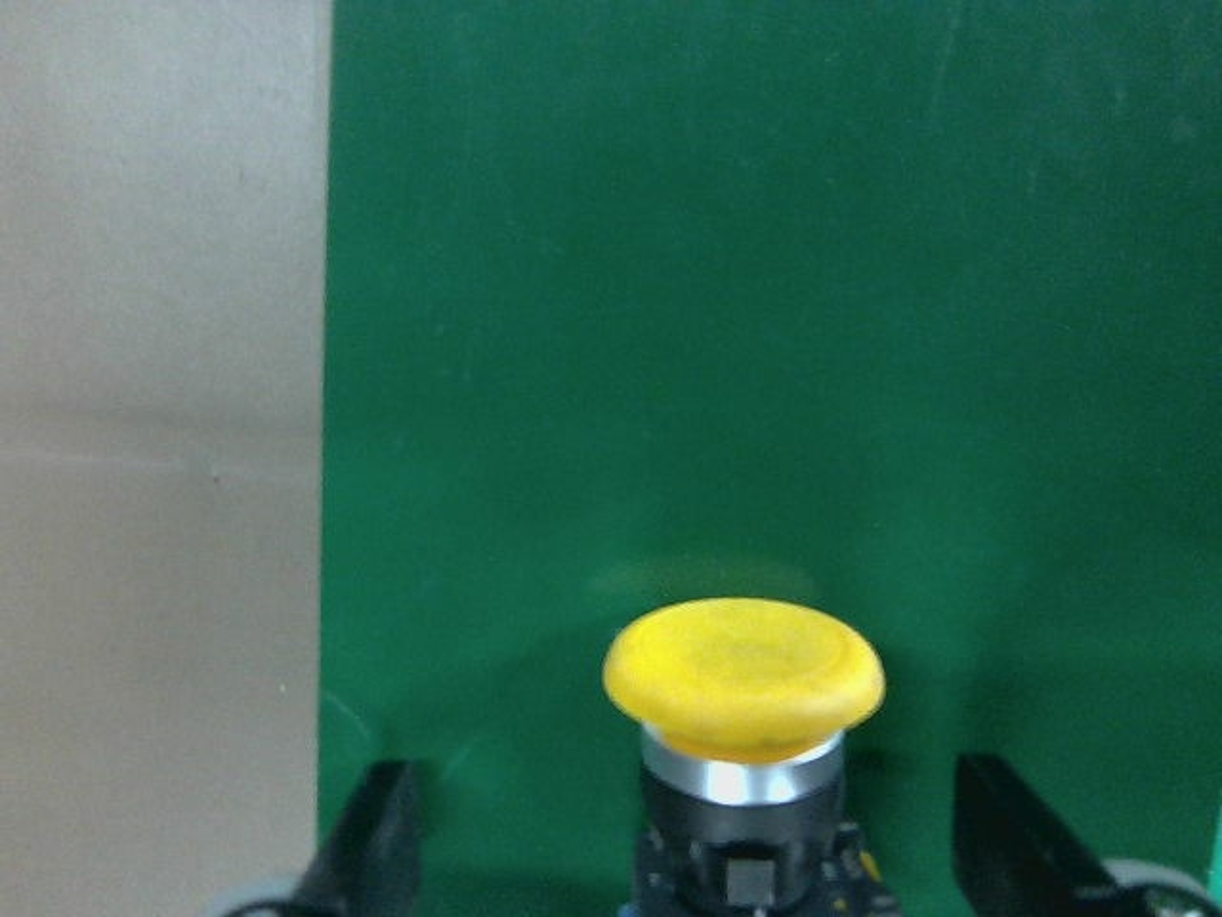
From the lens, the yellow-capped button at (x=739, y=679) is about 12.1 centimetres away.
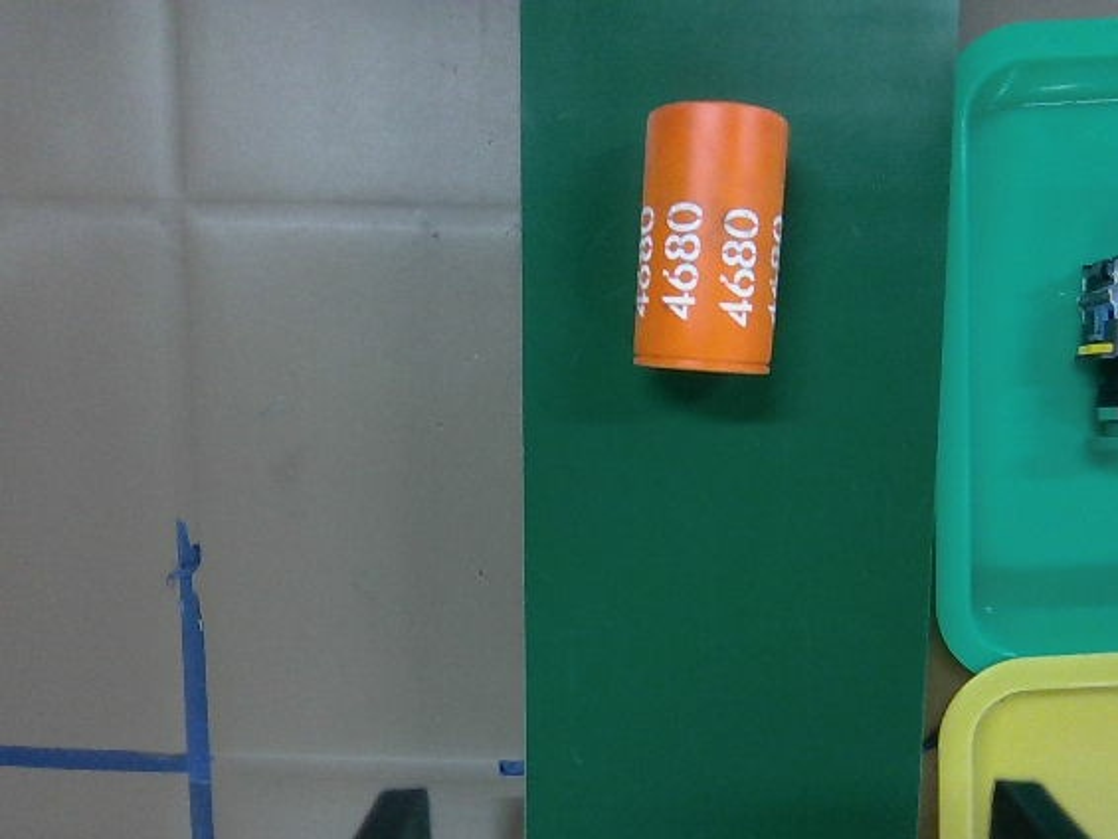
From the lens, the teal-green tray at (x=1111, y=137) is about 37.9 centimetres away.
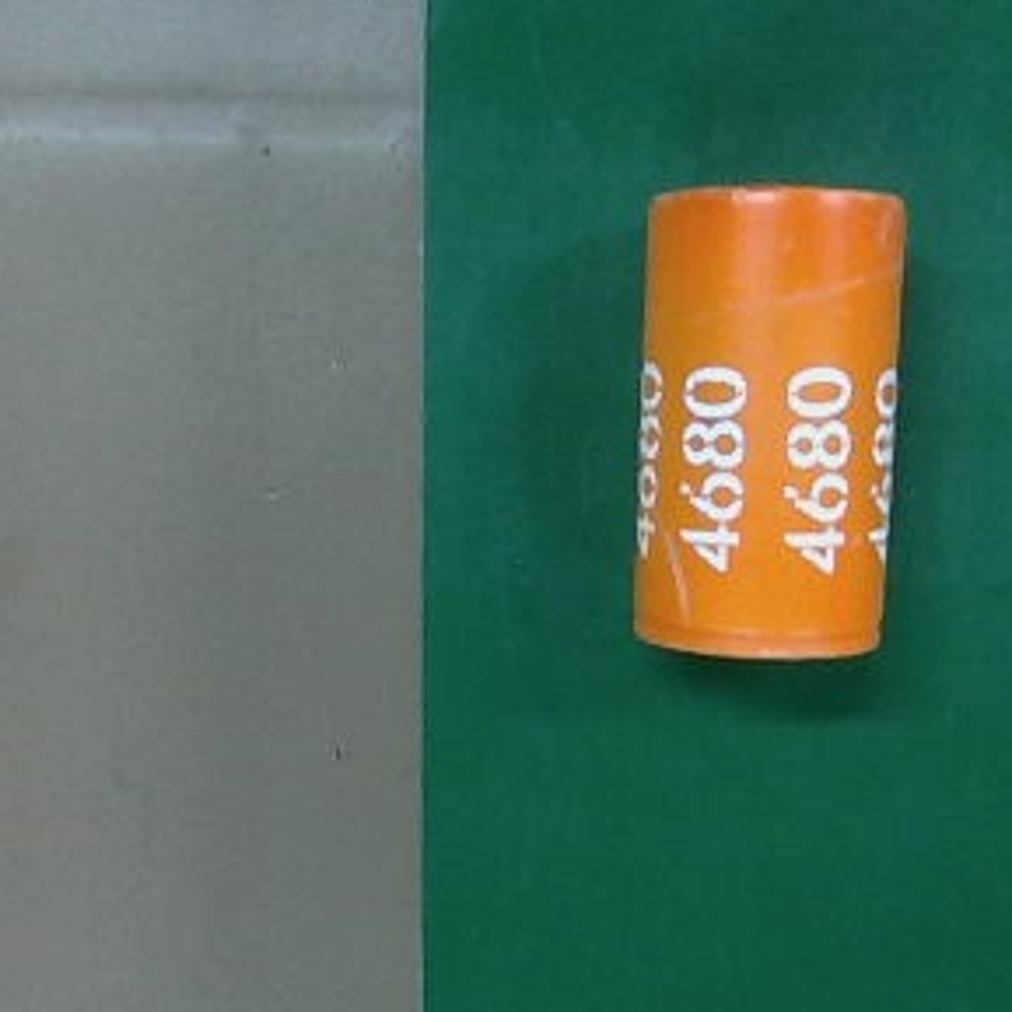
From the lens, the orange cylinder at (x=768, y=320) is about 28.5 centimetres away.
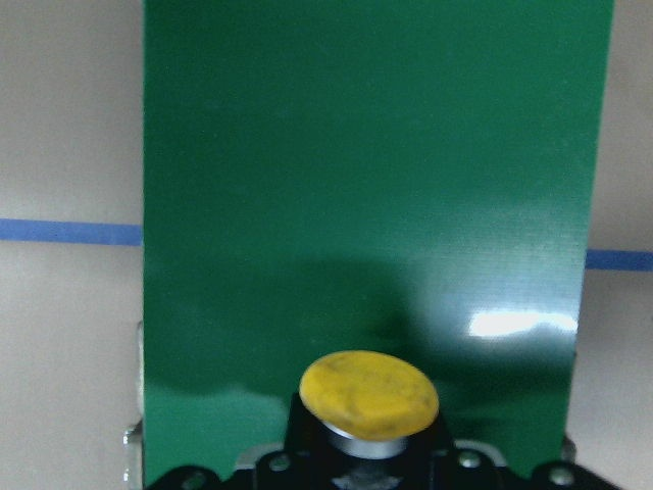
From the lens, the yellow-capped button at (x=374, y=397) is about 13.4 centimetres away.
